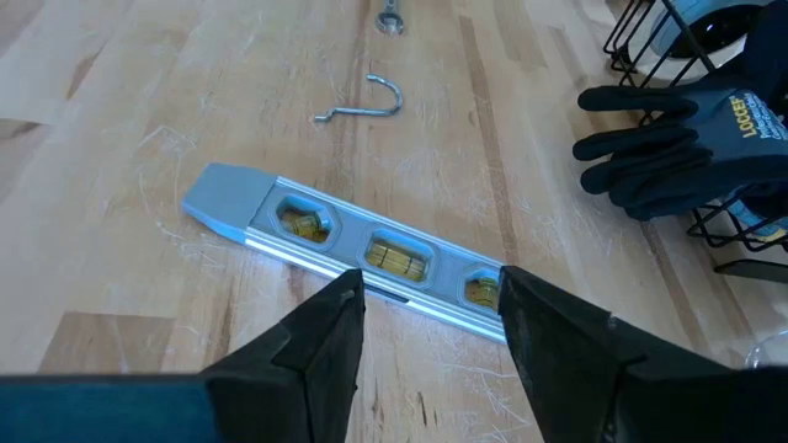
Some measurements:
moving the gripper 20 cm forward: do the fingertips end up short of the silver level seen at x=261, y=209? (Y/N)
N
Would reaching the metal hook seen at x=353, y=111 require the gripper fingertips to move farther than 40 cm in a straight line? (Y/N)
N
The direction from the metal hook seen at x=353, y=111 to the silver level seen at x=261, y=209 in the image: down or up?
down
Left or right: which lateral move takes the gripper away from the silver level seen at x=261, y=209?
right
